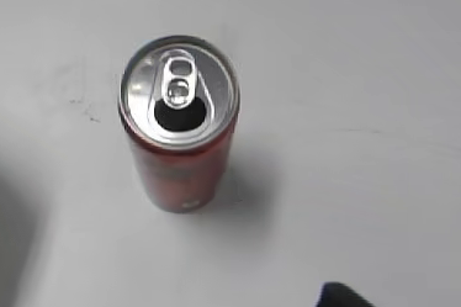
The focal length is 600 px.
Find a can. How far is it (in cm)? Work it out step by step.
Pixel: (180, 86)
Endpoints: (122, 123), (234, 123)
Span in pixels = 234 - 122 = 112 px
Physical span ~ 5.1 cm
Depth = focal length * physical span / span in pixels = 600 * 5.1 / 112 = 27.3 cm
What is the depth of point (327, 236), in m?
0.392
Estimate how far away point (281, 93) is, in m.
0.415
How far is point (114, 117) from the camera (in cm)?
41.8
